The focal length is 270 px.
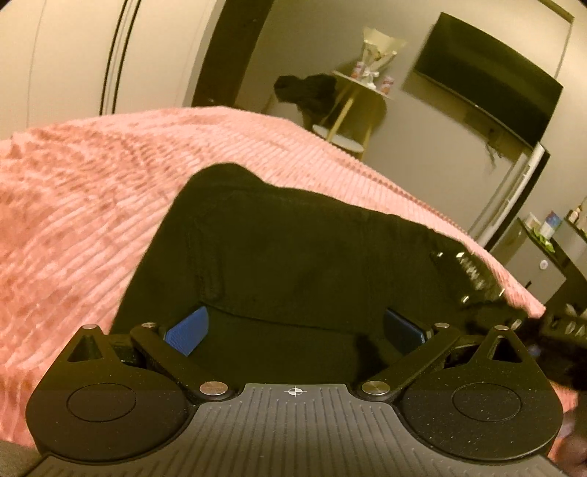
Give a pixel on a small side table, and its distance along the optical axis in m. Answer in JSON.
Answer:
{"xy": [339, 120], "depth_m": 1.587}

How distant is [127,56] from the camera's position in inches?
32.13

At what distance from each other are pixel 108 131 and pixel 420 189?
1.94 m

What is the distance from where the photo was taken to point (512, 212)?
4.177 feet

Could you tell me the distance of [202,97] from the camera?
7.351 feet

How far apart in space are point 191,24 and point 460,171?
6.203ft

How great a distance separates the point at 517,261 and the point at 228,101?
8.801 feet

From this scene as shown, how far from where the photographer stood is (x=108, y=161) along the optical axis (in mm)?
282

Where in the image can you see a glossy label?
(473, 275)

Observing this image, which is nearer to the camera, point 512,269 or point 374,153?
point 512,269

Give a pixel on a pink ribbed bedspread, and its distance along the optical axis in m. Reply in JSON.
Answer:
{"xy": [73, 206], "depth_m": 0.207}

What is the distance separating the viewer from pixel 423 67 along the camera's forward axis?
4.668 ft

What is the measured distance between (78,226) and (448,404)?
0.28 metres

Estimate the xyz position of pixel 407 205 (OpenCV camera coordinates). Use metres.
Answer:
(0.229, -0.077, 0.523)

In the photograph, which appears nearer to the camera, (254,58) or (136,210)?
(136,210)

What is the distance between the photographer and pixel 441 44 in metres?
1.28

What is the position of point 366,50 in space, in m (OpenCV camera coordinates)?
(0.456, -1.230, 1.388)

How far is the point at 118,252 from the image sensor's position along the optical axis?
0.20m

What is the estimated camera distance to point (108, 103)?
0.89 m

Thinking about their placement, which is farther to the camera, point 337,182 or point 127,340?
point 337,182
